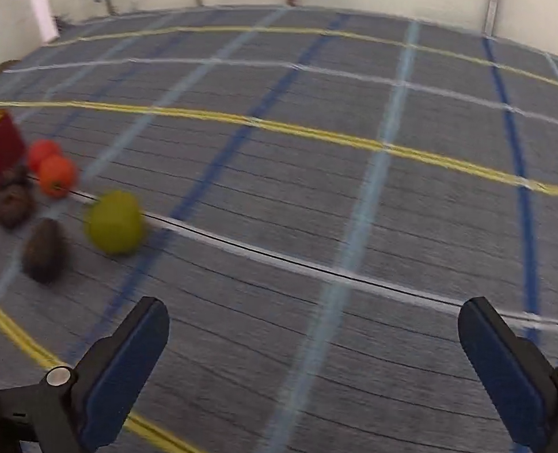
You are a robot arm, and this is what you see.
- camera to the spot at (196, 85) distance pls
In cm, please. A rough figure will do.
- About 33 cm
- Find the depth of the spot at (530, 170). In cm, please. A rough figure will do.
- About 21 cm
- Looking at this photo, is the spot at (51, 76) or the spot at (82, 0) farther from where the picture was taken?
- The spot at (82, 0)
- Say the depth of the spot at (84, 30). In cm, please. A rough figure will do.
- About 58 cm
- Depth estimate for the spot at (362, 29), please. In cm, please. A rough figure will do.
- About 40 cm
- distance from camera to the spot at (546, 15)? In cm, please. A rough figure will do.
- About 50 cm
